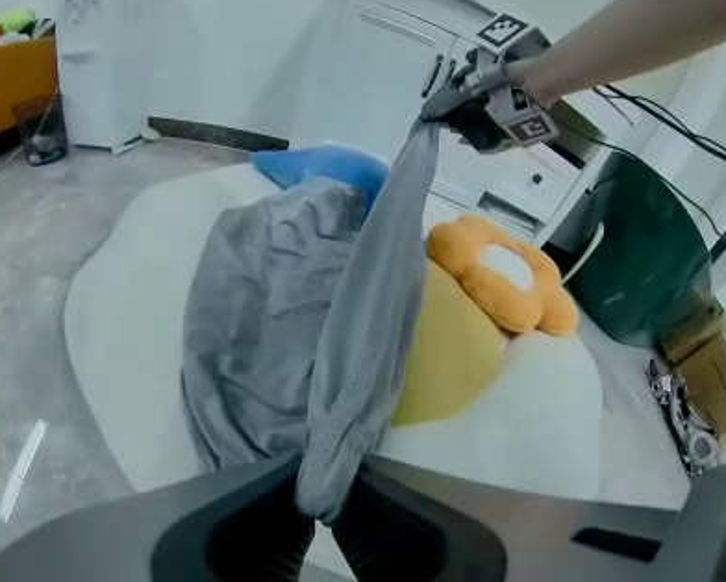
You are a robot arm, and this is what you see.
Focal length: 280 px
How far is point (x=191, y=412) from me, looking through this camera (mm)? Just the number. 206
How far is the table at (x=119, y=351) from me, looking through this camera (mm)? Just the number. 210
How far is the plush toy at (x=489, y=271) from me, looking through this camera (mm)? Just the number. 474
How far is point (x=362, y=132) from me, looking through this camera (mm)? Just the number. 771
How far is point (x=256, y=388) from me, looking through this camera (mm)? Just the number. 245
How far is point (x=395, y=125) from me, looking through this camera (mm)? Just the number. 758
